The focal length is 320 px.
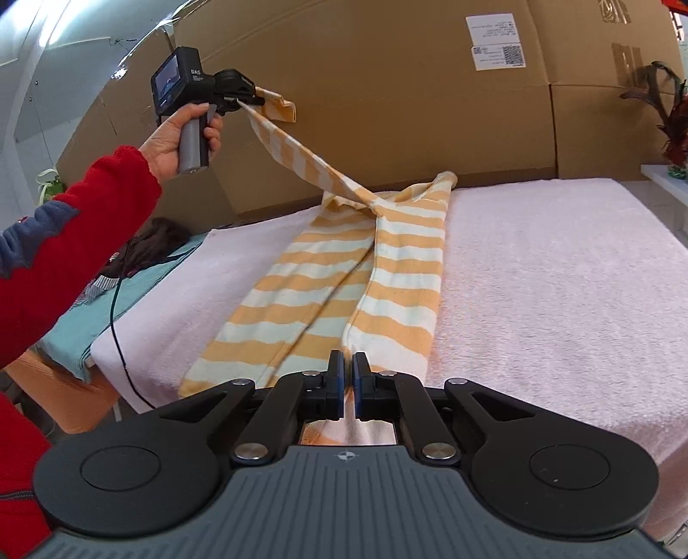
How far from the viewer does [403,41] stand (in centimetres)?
36.6

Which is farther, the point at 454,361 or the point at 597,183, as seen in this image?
the point at 597,183

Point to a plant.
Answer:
(671, 120)

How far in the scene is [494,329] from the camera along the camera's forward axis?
209 mm

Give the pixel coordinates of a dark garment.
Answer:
(158, 240)

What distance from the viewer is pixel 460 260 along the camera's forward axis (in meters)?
0.295

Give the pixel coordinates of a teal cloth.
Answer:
(128, 301)

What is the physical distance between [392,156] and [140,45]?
668 mm

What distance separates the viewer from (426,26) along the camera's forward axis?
1.118 feet

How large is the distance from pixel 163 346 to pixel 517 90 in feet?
1.933

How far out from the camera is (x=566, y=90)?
325mm

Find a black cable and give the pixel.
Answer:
[112, 326]

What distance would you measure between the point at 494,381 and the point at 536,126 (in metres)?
0.410

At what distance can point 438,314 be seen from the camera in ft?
0.793

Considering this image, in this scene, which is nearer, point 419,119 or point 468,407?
point 468,407

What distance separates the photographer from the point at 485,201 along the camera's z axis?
395 mm

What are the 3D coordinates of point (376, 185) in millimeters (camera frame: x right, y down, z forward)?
(48, -170, 545)

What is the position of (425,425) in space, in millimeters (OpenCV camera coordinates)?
(17, 33, 66)

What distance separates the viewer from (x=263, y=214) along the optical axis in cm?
65.8

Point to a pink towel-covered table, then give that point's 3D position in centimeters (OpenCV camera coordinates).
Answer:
(559,280), at (17.5, -0.2, 22.6)

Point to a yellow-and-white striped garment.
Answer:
(399, 257)

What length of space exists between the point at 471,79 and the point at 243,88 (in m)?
0.324
